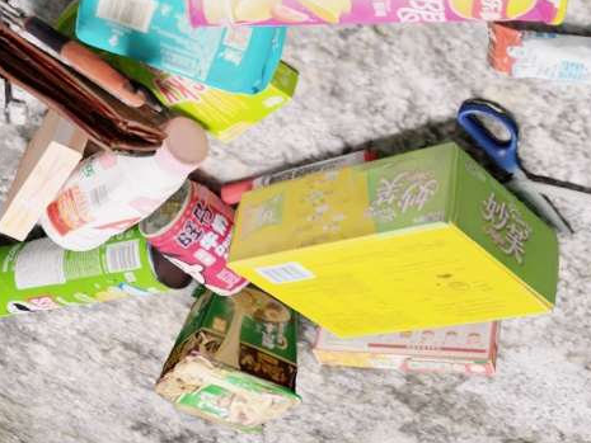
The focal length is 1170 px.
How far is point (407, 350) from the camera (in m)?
0.993
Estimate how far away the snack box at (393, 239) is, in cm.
90.7
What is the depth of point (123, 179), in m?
0.888
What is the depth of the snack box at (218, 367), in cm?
108.8
